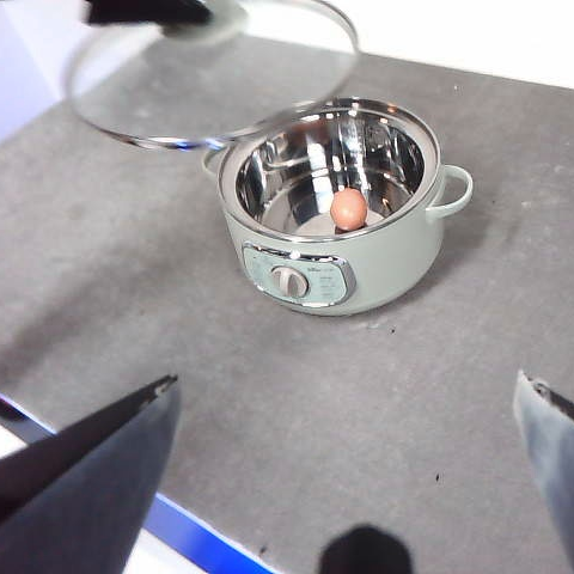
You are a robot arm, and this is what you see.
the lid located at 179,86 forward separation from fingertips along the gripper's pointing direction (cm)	37.4
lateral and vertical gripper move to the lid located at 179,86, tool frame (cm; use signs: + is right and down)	-15.1, -6.3
